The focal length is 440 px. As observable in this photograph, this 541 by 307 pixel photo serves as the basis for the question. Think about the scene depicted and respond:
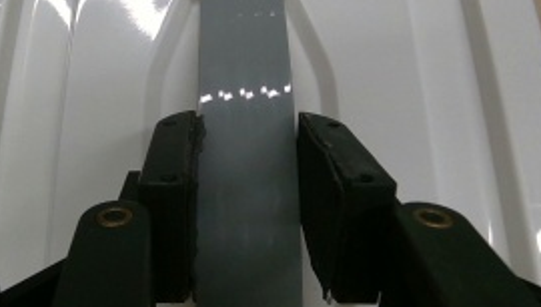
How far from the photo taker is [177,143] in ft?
0.292

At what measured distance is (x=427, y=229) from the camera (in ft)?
0.234

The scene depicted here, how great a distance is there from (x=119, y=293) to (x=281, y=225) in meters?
0.053

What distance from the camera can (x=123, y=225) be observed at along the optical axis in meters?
0.067

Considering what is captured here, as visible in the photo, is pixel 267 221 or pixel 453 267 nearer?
pixel 453 267

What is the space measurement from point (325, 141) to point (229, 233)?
0.030 m

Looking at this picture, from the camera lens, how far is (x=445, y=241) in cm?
6.9

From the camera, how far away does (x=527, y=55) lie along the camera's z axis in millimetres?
150

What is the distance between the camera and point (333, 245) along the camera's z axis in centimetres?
8.2

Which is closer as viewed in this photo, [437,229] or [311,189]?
[437,229]

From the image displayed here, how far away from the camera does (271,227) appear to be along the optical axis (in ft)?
0.330

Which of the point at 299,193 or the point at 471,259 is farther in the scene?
the point at 299,193

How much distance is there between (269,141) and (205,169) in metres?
0.018

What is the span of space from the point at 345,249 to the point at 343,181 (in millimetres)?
12

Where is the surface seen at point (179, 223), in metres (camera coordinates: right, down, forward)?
(-0.016, 0.012, 0.076)

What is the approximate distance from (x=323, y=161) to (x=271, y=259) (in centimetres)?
2.7

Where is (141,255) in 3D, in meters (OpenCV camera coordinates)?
(-0.018, 0.014, 0.060)

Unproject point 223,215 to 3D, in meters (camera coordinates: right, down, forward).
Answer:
(-0.011, 0.014, 0.100)

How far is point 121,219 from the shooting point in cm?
7.0

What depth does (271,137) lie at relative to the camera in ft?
0.366
